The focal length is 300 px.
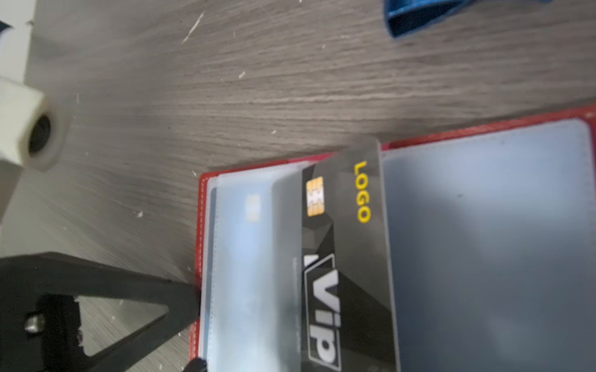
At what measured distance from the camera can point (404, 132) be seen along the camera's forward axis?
104 mm

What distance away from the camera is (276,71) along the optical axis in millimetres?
142

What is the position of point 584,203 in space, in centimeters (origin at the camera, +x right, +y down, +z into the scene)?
(6.9, 0.4, 7.4)

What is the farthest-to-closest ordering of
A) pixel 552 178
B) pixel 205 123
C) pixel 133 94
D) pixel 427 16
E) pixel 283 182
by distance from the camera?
pixel 133 94 → pixel 205 123 → pixel 283 182 → pixel 427 16 → pixel 552 178

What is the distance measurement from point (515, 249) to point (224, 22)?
0.166m

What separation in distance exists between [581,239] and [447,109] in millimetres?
47

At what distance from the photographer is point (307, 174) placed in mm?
97

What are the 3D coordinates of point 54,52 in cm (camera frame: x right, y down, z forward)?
(-30.9, -15.8, 38.5)

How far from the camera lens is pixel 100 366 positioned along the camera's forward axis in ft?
0.404

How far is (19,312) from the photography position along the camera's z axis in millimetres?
111

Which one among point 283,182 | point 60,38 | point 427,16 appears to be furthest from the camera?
point 60,38

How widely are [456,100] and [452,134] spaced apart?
1.0cm

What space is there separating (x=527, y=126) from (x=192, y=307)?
0.145m

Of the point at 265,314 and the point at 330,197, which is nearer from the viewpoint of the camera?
the point at 330,197

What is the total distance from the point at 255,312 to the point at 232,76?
0.359 ft

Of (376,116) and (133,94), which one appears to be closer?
(376,116)

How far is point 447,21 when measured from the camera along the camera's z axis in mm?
100

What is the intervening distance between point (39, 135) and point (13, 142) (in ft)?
0.045

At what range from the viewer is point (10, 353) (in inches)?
4.18

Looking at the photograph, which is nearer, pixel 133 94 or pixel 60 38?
pixel 133 94

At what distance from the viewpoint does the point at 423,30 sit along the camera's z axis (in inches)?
4.11

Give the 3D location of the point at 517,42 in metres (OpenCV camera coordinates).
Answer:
(0.062, -0.038, 0.088)

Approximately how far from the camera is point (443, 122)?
0.319ft
